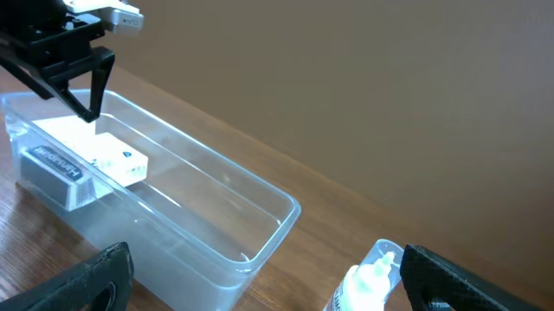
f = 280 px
Which side of the fingers is the white bottle located at (x=372, y=279) on, and how far over?
Right 0.08 meters
tell me up or down in the wrist image to point at the white bottle located at (x=372, y=279)
Down
How much more forward travel do the fingers need to be level with the white bottle located at (x=372, y=279)?
0.09 meters
